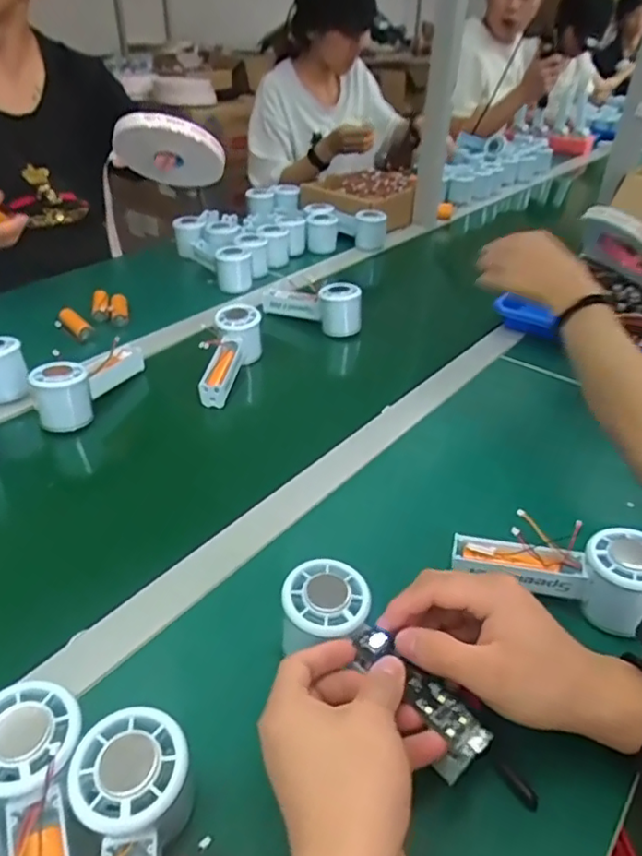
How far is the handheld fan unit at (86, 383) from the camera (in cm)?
67.3
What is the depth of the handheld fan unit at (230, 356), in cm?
72.0
